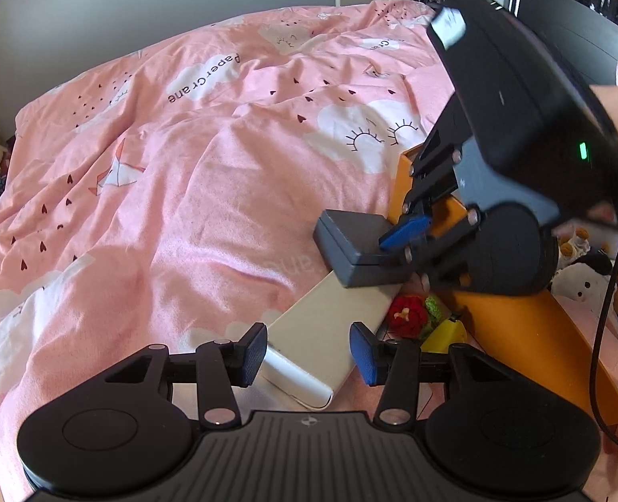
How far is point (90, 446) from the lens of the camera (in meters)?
0.04

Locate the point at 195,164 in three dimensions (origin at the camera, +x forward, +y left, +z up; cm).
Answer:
(31.5, 12.9, 10.0)

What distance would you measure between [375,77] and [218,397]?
1.964 ft

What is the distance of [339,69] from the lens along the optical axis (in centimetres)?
53.4

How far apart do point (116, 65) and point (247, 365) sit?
3.365 feet

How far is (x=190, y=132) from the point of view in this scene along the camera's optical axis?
356mm

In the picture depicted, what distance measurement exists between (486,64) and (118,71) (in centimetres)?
99.2

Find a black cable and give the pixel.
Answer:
[603, 311]

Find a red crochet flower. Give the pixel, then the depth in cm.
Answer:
(404,315), 24.2 cm

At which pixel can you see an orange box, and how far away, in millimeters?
(527,330), 184 millimeters

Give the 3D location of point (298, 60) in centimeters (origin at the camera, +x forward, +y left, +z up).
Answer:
(52.4, 2.2, 39.0)

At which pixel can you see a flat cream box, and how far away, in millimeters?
(327, 323), 198 millimeters

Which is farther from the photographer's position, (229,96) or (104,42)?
(104,42)

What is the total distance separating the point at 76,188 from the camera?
338 mm

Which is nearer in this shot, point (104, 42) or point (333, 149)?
point (333, 149)

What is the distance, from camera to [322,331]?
0.627ft

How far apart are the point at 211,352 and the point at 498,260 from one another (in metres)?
0.12

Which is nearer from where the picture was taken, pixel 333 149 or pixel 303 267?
pixel 303 267

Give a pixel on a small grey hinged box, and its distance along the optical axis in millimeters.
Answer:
(351, 239), 233 millimeters

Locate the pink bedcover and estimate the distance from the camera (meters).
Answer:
(167, 191), 0.301 meters

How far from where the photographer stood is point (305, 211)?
0.29 m

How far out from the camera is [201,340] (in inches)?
6.86

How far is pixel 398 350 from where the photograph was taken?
94mm
